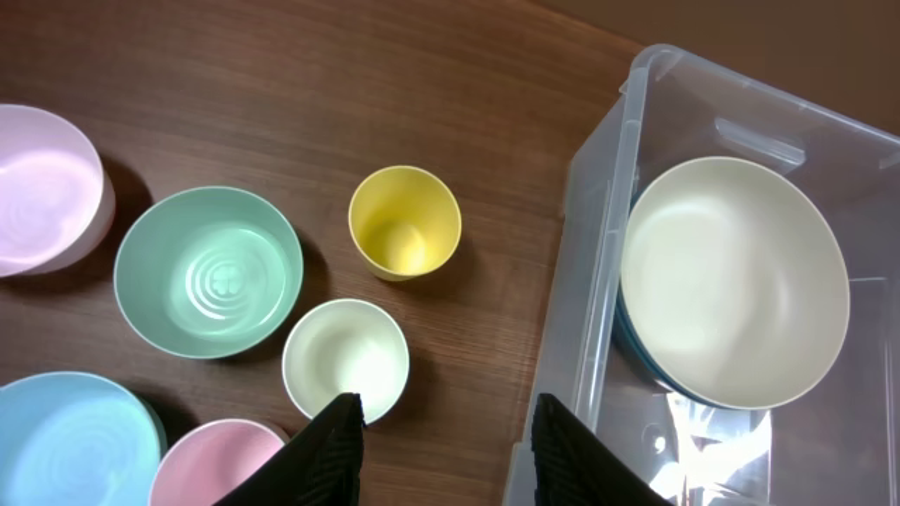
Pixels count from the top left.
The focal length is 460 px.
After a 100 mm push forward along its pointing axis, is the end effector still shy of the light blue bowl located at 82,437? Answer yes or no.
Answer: Yes
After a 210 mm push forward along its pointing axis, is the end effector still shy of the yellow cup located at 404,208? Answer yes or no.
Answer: Yes
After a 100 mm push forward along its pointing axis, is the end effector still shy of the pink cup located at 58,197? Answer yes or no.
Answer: Yes
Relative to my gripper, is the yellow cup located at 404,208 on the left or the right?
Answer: Left
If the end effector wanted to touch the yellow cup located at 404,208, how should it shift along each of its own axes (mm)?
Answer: 39 mm to the left, 57 mm down and 277 mm forward
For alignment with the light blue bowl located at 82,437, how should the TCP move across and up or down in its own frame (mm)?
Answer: 254 mm to the left and 178 mm down
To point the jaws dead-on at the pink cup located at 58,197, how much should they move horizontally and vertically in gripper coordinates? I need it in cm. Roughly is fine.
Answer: 30 cm to the left and 4 cm down
